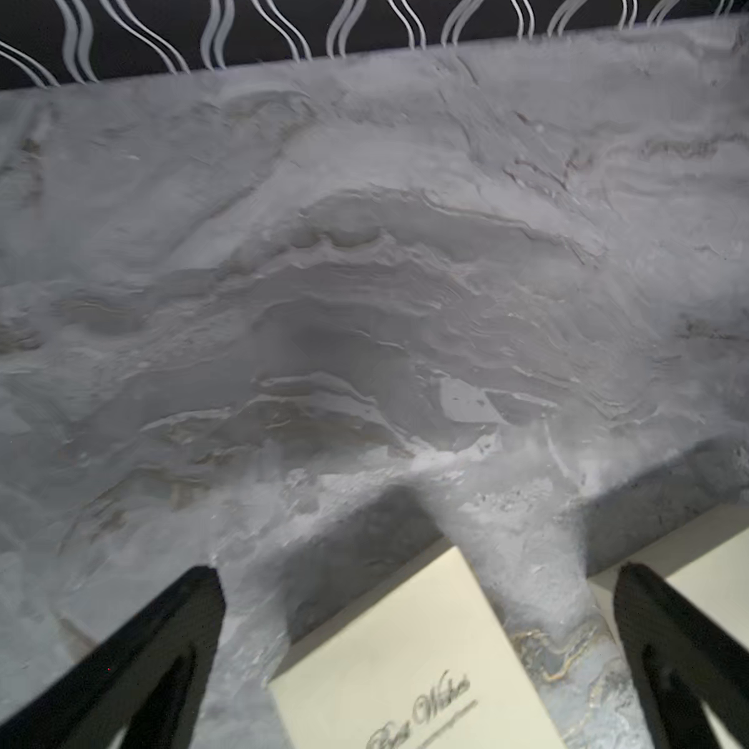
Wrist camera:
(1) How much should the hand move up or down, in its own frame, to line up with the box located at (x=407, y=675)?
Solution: down 78 millimeters
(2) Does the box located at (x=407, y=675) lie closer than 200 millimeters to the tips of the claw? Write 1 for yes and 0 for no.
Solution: 1
